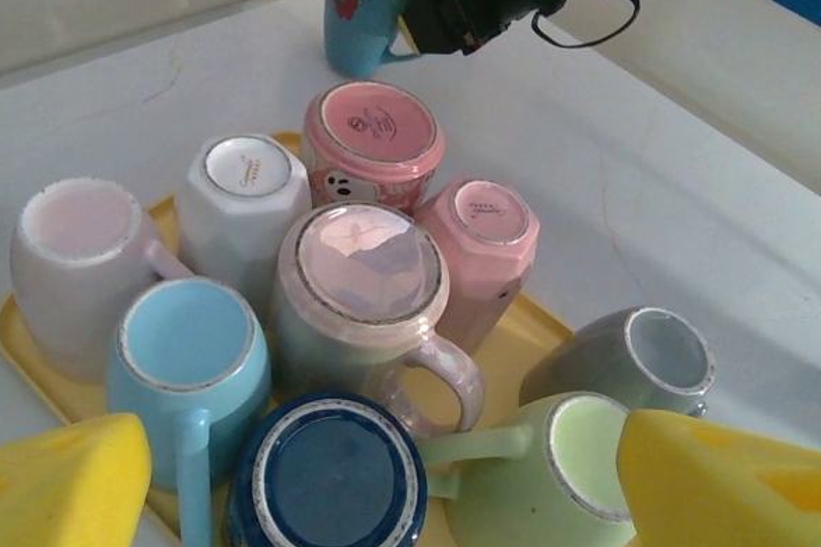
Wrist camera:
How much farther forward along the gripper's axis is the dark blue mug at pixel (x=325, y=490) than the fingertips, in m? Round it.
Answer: 0.09 m forward.
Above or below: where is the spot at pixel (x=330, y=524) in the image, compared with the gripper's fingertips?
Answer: In the image, the spot at pixel (x=330, y=524) is below the gripper's fingertips.
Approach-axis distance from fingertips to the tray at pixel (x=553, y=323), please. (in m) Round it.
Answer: Around 0.27 m forward.
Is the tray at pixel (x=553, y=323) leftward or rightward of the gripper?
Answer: Confirmed: right.
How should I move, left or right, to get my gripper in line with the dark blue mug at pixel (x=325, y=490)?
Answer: Confirmed: left.
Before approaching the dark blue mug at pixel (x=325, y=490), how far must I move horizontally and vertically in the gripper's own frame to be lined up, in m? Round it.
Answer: Move 0.02 m left and 0.12 m down.
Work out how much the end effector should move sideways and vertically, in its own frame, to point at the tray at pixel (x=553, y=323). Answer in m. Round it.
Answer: It's 0.13 m right and 0.16 m down.
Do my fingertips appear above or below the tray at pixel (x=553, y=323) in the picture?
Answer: The fingertips appear below the tray at pixel (x=553, y=323) in the picture.
